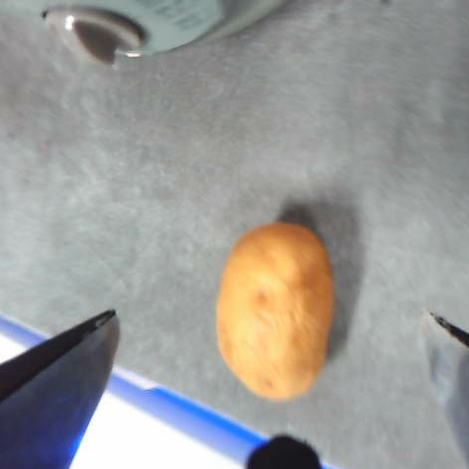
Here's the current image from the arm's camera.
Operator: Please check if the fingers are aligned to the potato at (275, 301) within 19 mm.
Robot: no
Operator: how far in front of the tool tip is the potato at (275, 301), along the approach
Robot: 7.4 cm.
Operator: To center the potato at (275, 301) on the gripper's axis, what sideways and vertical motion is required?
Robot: Left by 0.1 cm; down by 3.5 cm.
